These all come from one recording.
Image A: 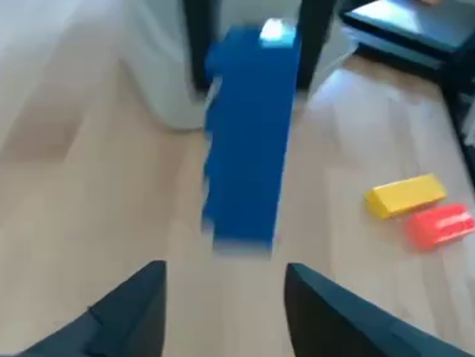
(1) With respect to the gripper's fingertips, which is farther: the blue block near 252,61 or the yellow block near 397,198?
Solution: yellow block
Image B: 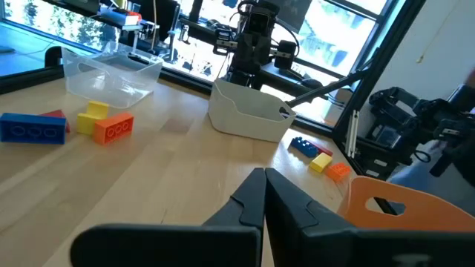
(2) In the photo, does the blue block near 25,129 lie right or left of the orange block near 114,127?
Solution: left
